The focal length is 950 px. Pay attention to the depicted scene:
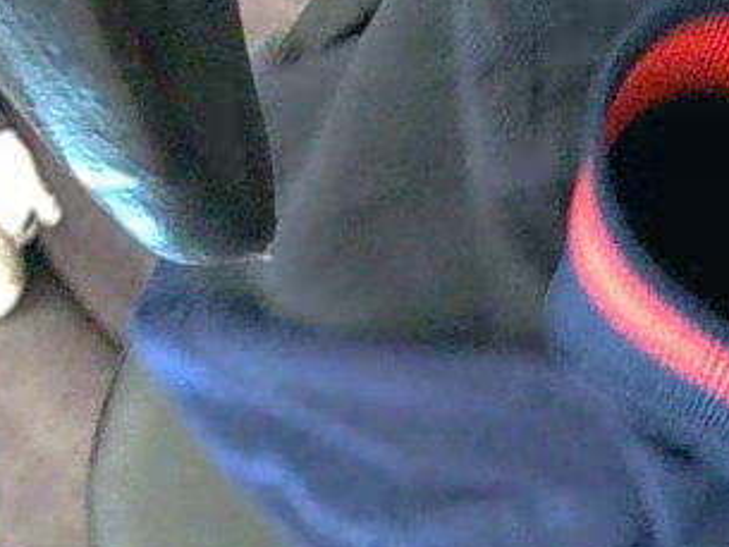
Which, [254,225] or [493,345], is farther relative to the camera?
[493,345]

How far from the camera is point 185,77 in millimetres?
70

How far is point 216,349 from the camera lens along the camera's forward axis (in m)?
0.16

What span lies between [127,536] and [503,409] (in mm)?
273

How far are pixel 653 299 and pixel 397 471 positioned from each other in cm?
8.2

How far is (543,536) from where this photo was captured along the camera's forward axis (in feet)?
0.47

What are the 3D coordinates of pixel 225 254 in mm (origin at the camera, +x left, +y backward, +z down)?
(12, -91, -2)

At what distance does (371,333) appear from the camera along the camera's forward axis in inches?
5.26

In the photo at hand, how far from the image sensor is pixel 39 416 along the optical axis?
91.1 centimetres

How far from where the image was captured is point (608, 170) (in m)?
0.09

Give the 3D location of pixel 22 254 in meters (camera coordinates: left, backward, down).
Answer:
(0.297, -0.900, -0.017)

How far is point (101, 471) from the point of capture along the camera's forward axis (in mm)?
377

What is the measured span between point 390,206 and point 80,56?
64 mm

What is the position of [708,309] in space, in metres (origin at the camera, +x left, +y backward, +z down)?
(-0.034, -0.090, 0.003)

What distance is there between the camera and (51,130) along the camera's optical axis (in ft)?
0.24

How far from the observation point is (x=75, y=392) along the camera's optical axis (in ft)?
3.01

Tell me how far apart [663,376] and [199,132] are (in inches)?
1.78

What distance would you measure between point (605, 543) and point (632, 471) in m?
0.02

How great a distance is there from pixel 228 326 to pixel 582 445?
6.3 centimetres
